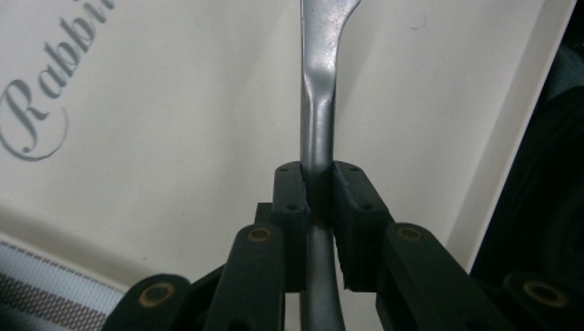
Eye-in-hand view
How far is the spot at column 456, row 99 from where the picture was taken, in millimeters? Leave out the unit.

163

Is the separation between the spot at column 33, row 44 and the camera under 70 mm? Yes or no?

No.

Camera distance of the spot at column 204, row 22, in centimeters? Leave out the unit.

14.8

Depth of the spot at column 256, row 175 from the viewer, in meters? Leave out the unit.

0.147

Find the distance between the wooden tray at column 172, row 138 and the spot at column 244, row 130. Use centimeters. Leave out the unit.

3.4

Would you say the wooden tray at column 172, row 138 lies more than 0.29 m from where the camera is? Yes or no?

No.

